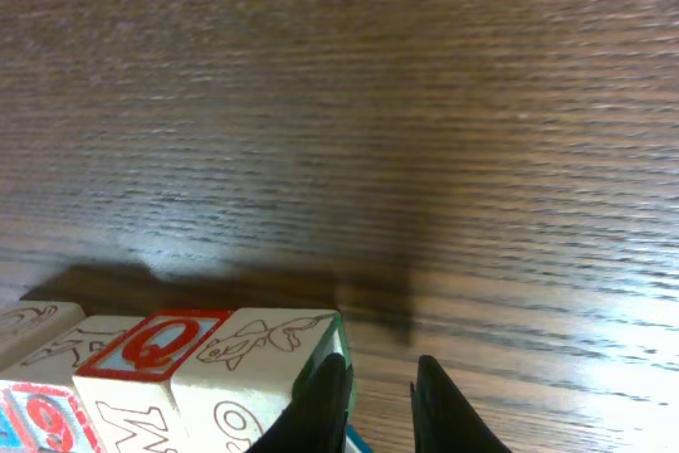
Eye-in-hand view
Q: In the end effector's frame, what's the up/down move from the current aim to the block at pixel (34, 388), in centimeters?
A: down by 0.9 cm
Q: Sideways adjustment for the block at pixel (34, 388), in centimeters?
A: left by 8.7 cm
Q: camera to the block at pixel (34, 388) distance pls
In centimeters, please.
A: approximately 10.2 cm
